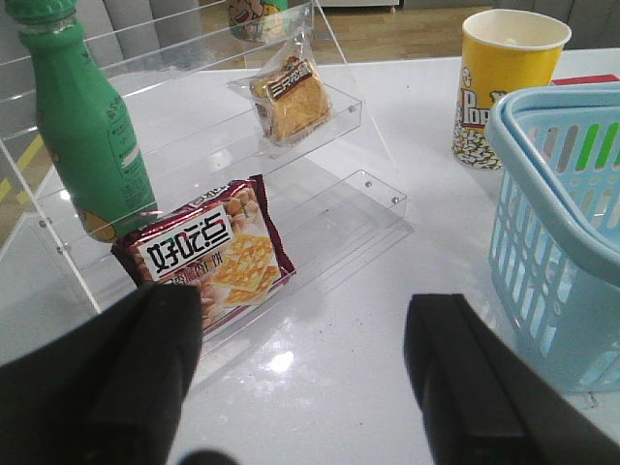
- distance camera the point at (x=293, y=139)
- 20.0 inches
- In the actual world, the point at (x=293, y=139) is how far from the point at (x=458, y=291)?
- 9.3 inches
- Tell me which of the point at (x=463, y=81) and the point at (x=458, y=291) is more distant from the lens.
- the point at (x=463, y=81)
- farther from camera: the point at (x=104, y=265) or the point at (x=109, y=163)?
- the point at (x=104, y=265)
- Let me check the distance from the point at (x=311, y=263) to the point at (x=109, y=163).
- 9.5 inches
